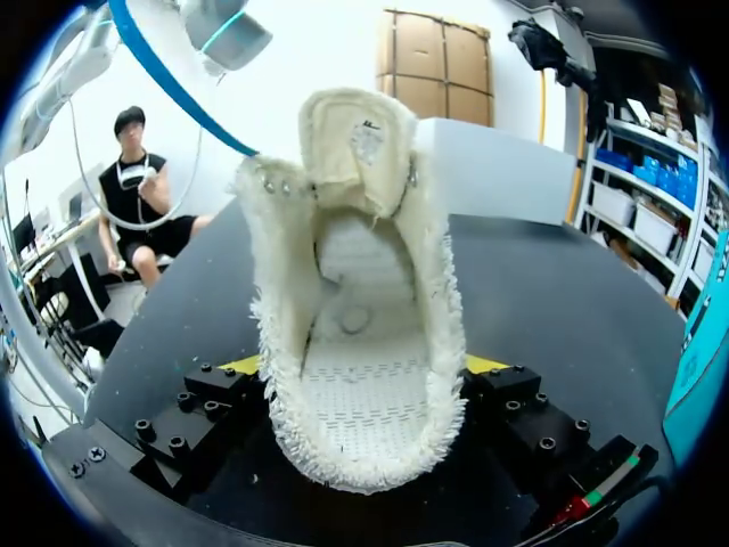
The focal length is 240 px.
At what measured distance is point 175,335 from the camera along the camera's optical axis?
12.7 centimetres

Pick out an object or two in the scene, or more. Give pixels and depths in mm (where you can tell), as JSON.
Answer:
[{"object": "shoe", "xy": [358, 342], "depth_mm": 121}, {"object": "insole", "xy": [172, 80]}]

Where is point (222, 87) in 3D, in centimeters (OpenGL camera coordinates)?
(-91.6, 118.2, -100.8)

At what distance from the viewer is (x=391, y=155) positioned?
133 millimetres

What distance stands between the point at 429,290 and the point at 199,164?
5.898 feet

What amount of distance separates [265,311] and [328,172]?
9.8 cm

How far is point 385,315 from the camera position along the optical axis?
137 millimetres

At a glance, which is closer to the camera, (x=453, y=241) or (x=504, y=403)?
(x=504, y=403)

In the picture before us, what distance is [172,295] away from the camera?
0.165 meters

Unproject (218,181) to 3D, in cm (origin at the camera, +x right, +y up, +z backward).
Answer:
(-99.4, 60.2, -134.1)

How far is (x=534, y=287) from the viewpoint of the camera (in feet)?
0.595

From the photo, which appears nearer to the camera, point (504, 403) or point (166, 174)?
point (504, 403)

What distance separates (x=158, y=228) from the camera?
0.931 m

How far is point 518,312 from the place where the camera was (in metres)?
0.155

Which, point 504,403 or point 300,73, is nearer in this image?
point 504,403

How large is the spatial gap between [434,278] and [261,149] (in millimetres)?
1581

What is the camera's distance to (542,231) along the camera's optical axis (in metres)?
0.308

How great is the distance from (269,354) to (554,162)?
1.541 feet
